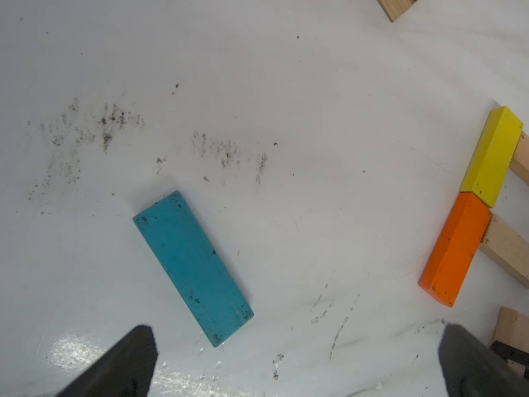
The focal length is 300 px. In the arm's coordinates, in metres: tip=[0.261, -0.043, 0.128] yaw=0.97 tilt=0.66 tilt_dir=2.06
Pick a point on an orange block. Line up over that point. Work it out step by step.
Orange block: pixel (457, 249)
Going straight down, the gripper lands at: (242, 272)
Offset right in the image ~ 0.175 m
Offset up in the image ~ 0.008 m
Image right, in the arm's axes = (cos(yaw), sin(yaw)) = (cos(0.97), sin(0.97)) = (0.565, 0.825)
Image up, in the arm's axes = (-sin(yaw), cos(yaw)) = (-0.825, 0.565)
Move = offset right * image right + offset up * image up = 0.175 * (0.565, 0.825) + 0.008 * (-0.825, 0.565) = (0.092, 0.149) m
Goal = tip + move = (0.261, -0.043) + (0.092, 0.149) = (0.353, 0.106) m
Length of the move = sqrt(0.092**2 + 0.149**2) = 0.175 m
Lined up before the move (within 0.02 m)? 0.175 >= 0.02, so no
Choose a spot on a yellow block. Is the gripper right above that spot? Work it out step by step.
Yellow block: pixel (494, 157)
Going straight down, the gripper lands at: (242, 272)
Offset right in the image ~ 0.223 m
Offset up in the image ~ 0.083 m
Image right, in the arm's axes = (cos(yaw), sin(yaw)) = (cos(0.97), sin(0.97)) = (0.565, 0.825)
Image up, in the arm's axes = (-sin(yaw), cos(yaw)) = (-0.825, 0.565)
Move = offset right * image right + offset up * image up = 0.223 * (0.565, 0.825) + 0.083 * (-0.825, 0.565) = (0.058, 0.231) m
Goal = tip + move = (0.261, -0.043) + (0.058, 0.231) = (0.319, 0.188) m
Length of the move = sqrt(0.058**2 + 0.231**2) = 0.238 m
Lined up (within 0.02 m)? 0.238 >= 0.02, so no
